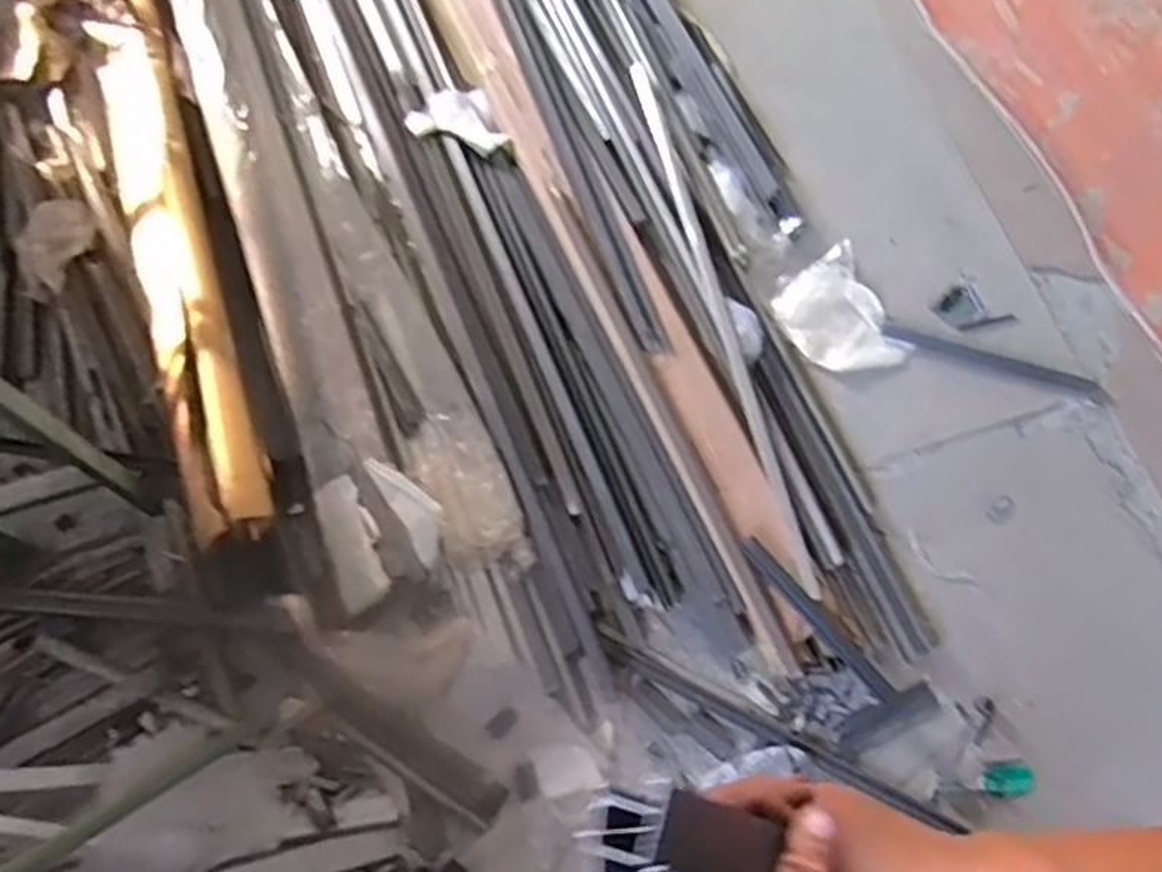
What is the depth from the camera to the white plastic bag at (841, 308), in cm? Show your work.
Opposite edges: (832, 246), (902, 364)
Real span across the line of sight ≈ 26.4 cm
Span in the image = √((902 − 832)² + (364 − 246)²) = 137 px
Focal length ≈ 860 px
Distance from the camera = focal length × real span / span in the image = 860 × 26.4 / 137 = 165.7 cm
